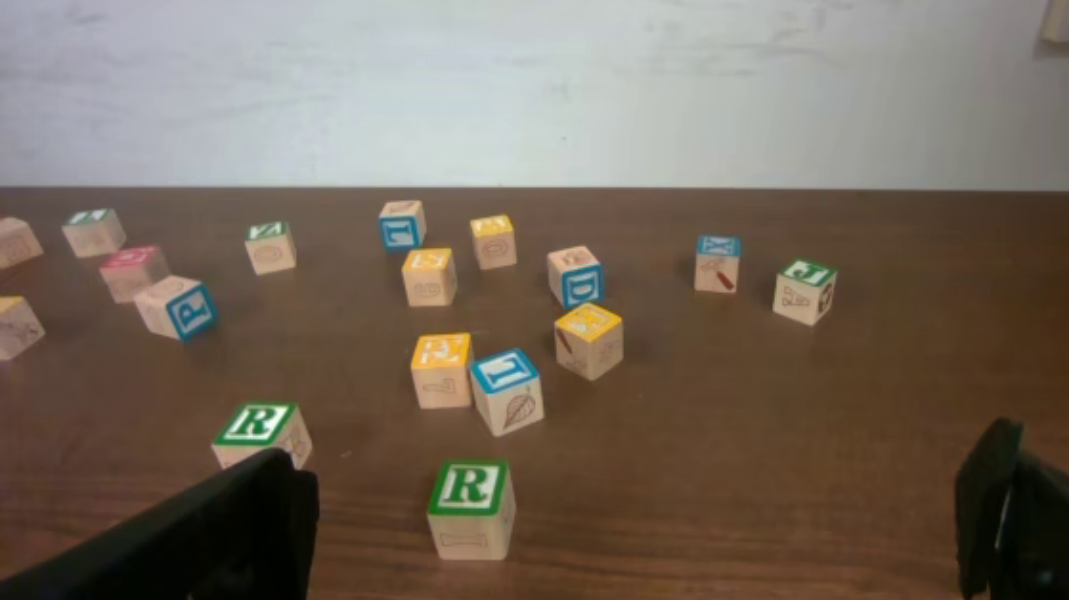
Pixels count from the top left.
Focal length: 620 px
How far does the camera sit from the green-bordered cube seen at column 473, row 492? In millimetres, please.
Approx. 266 millimeters
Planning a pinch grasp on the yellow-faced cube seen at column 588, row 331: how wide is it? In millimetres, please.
Approx. 39 millimeters
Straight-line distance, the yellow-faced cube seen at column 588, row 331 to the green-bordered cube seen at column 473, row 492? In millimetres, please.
Approx. 126 millimeters
